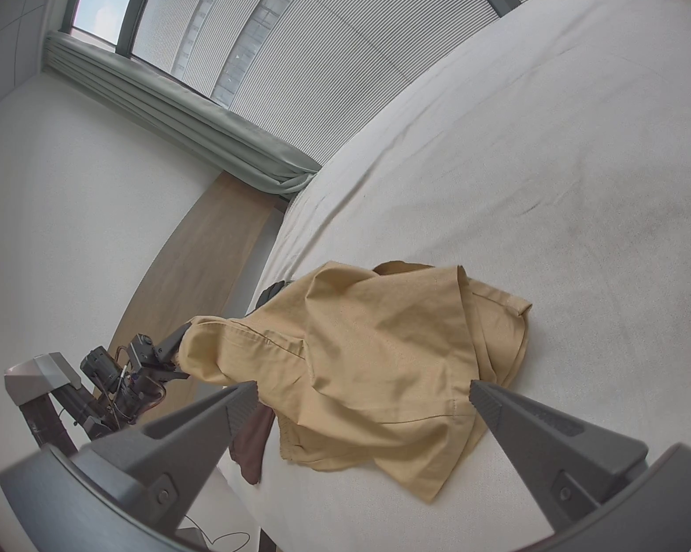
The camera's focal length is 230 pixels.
The distance from the camera to the surface at (284, 158) comes out to 119.3 cm.
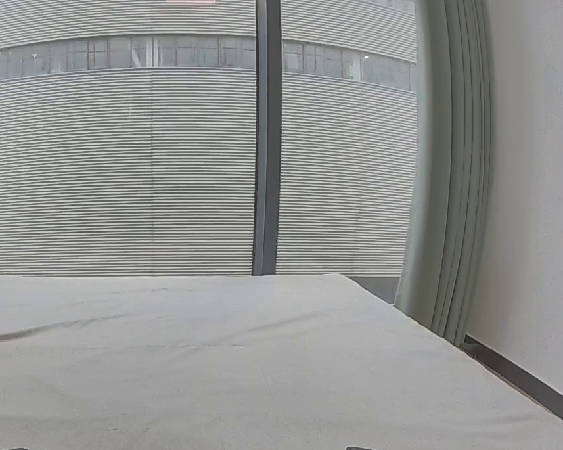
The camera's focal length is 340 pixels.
The distance from the camera to the surface at (218, 305) comes out to 105.2 cm.
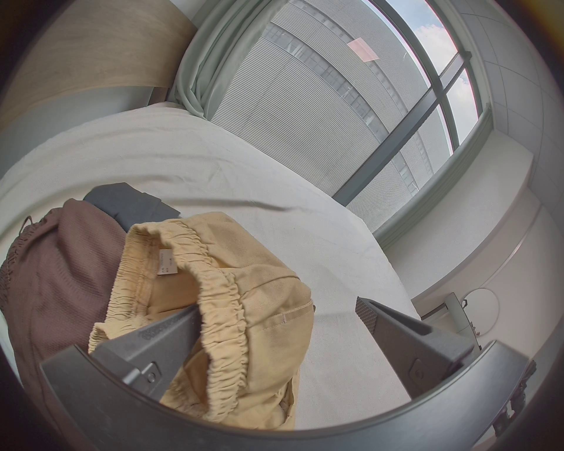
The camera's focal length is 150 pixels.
The distance from the camera to the surface at (354, 213) comes out to 147.2 cm.
